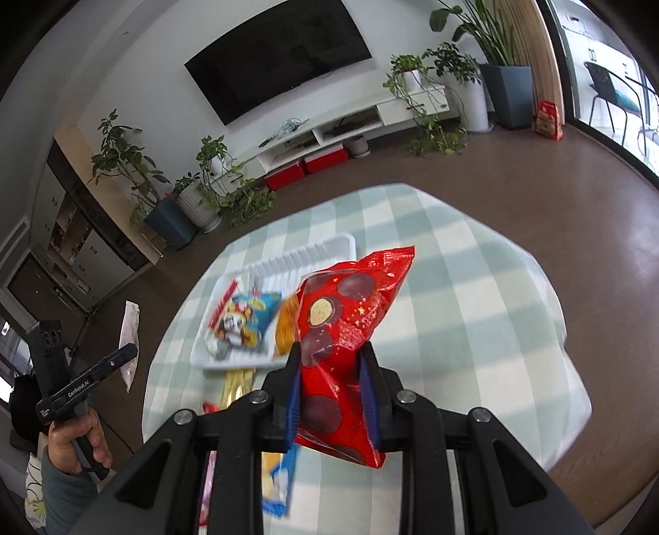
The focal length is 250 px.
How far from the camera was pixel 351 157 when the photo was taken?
6.263 ft

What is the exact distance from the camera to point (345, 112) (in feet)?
5.043

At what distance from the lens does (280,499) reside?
0.584 feet

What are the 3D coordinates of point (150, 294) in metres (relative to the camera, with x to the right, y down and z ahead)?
(-1.796, 0.086, 2.043)

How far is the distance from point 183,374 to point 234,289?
18.7cm

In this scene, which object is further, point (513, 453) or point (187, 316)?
point (187, 316)

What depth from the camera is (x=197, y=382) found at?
35.5 centimetres

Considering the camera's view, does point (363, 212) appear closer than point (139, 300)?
Yes

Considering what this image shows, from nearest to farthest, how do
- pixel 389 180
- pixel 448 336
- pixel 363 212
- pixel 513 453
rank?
pixel 513 453
pixel 448 336
pixel 363 212
pixel 389 180

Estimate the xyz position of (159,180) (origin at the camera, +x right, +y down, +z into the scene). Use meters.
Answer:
(-1.607, -0.988, 1.818)

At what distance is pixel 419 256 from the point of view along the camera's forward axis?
330mm

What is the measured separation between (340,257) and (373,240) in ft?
0.191

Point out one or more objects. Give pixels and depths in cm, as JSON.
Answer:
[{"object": "red foil bag", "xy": [350, 321], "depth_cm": 10.4}]

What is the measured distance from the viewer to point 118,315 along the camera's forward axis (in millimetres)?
2233

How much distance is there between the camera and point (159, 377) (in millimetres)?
405

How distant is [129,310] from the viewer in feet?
0.779

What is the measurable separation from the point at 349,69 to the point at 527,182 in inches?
61.10

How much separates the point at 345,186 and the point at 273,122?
92.1cm
